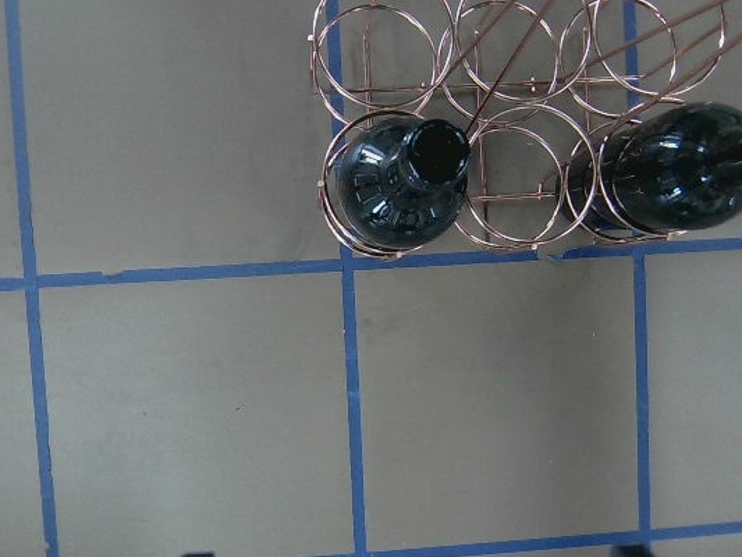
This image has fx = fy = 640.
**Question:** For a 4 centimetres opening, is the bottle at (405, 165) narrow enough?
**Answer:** no

